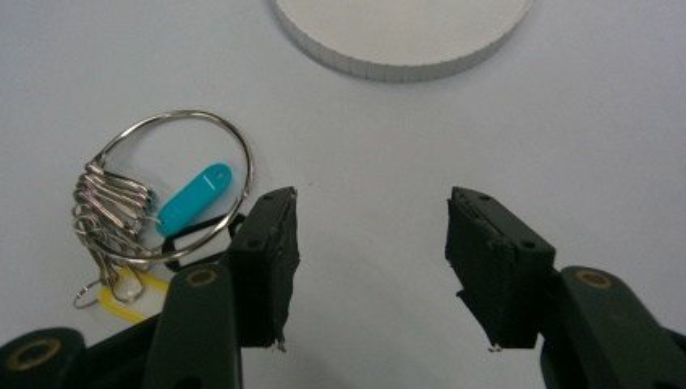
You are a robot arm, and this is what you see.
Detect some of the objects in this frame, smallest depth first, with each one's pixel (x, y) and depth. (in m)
- yellow key tag: [149, 302]; 0.174 m
- teal key tag: [215, 179]; 0.185 m
- white round disc: [395, 41]; 0.197 m

